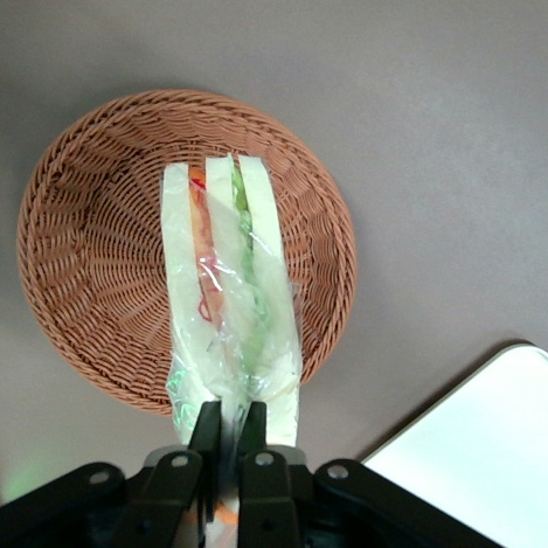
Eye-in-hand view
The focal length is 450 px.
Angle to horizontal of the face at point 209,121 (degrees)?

59

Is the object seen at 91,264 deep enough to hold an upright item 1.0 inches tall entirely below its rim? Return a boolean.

true

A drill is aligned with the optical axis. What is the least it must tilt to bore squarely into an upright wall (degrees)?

71

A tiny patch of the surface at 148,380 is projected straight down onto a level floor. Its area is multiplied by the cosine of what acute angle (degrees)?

61

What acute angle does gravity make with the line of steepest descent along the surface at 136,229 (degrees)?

88

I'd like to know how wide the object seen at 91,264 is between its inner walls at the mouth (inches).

10.6

